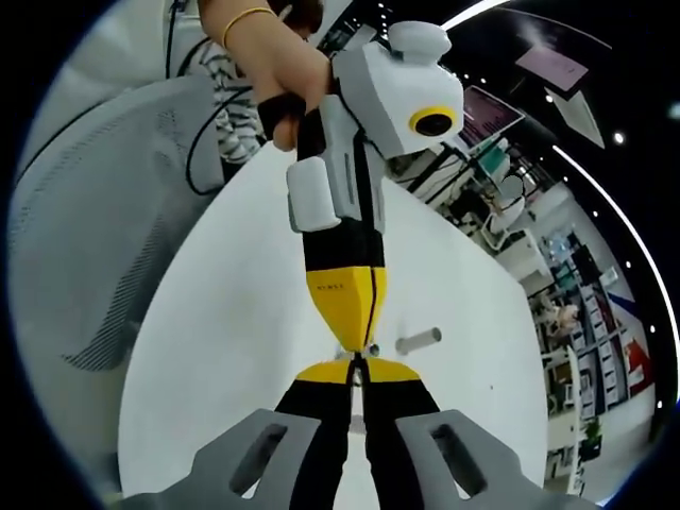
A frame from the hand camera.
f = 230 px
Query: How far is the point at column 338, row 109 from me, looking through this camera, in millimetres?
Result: about 92 millimetres
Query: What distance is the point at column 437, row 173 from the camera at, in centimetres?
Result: about 188.9 centimetres
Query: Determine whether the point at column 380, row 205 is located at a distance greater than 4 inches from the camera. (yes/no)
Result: yes
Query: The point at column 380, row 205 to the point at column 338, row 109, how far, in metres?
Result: about 0.073 metres
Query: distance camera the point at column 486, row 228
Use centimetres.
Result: about 202.9 centimetres
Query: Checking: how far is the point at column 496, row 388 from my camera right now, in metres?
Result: about 0.365 metres
